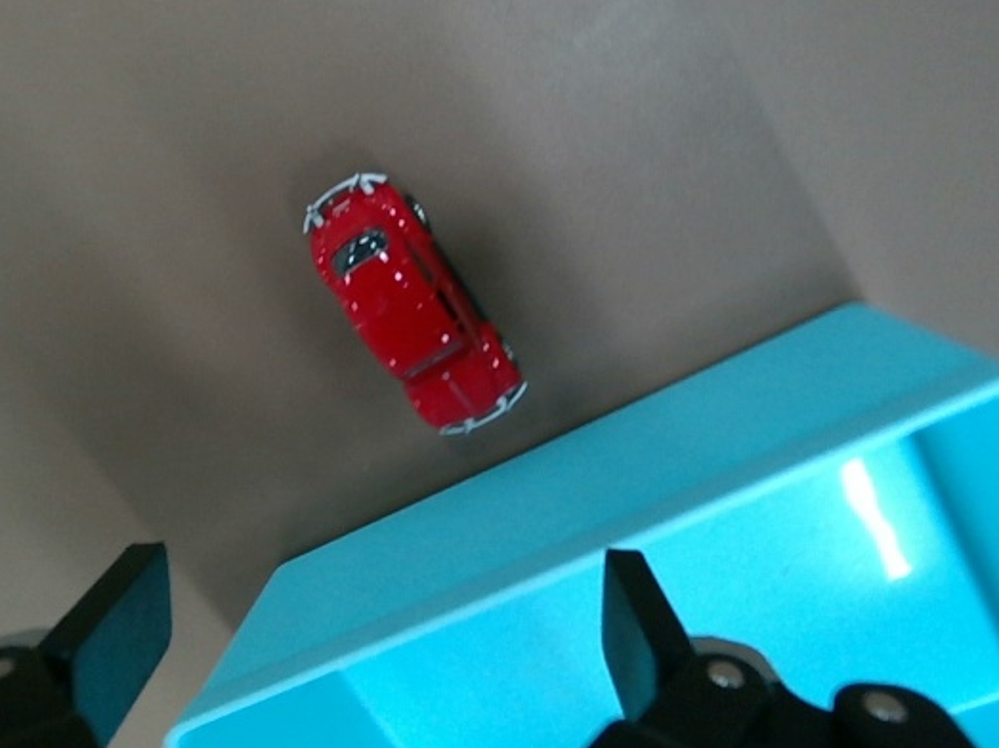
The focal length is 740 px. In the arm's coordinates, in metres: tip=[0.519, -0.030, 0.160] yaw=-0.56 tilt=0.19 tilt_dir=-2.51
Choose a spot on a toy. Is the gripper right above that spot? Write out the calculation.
Toy: pixel (405, 300)
Going straight down, the gripper lands at: (433, 359)
Gap right in the picture ≈ -0.010 m
Gap up in the picture ≈ 0.025 m
Picture right, in the arm's axes = (cos(yaw), sin(yaw)) = (cos(-0.56), sin(-0.56)) = (0.847, -0.531)
Picture up, in the arm's axes = (-sin(yaw), cos(yaw)) = (0.531, 0.847)
Move = gap right × picture right + gap up × picture up = -0.010 × (0.847, -0.531) + 0.025 × (0.531, 0.847) = (0.005, 0.026) m
New position = tip + move = (0.519, -0.030) + (0.005, 0.026) = (0.524, -0.004) m
Distance to move = √(0.005² + 0.026²) = 0.026 m
Lined up (within 0.02 m)? 0.026 ≥ 0.02, so no
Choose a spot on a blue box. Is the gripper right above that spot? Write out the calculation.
Blue box: pixel (829, 495)
Going straight down, the gripper lands at: (433, 359)
Gap right in the picture ≈ 0.175 m
Gap up in the picture ≈ -0.076 m
Picture right, in the arm's axes = (cos(yaw), sin(yaw)) = (cos(-0.56), sin(-0.56)) = (0.847, -0.531)
Picture up, in the arm's axes = (-sin(yaw), cos(yaw)) = (0.531, 0.847)
Move = gap right × picture right + gap up × picture up = 0.175 × (0.847, -0.531) + (-0.076) × (0.531, 0.847) = (0.108, -0.157) m
New position = tip + move = (0.519, -0.030) + (0.108, -0.157) = (0.627, -0.187) m
Distance to move = √(0.108² + (-0.157)²) = 0.191 m
Lined up (within 0.02 m)? 0.191 ≥ 0.02, so no
